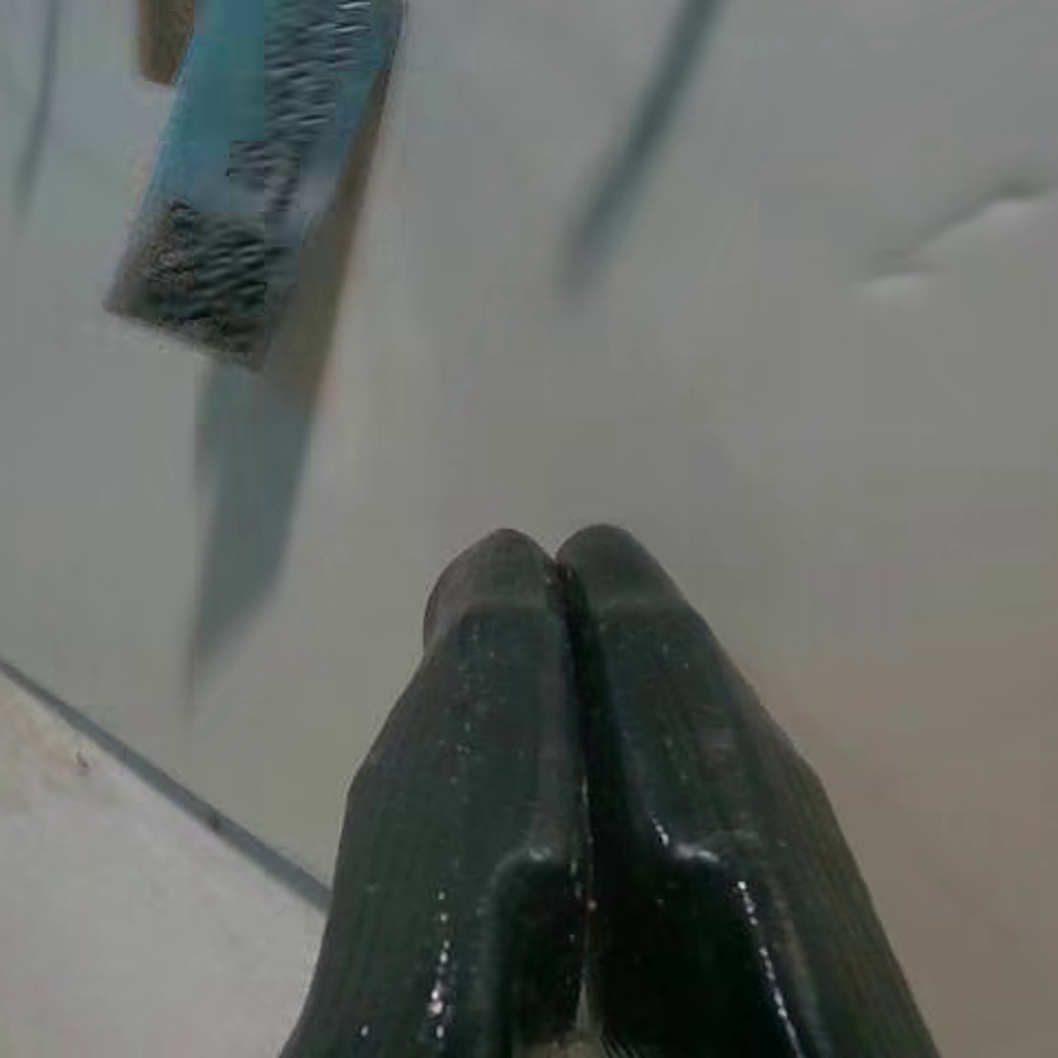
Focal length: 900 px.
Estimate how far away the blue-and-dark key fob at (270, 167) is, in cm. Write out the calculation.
True size ~ 2.1 cm
Opposite edges: (164, 136), (337, 187)
Apparent size = sqrt((337 - 164)**2 + (187 - 136)**2) = 180 px
Depth = focal length * true size / apparent size = 900 * 2.1 / 180 = 10.5 cm
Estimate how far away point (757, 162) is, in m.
0.084
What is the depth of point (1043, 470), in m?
0.076
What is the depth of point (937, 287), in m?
0.078
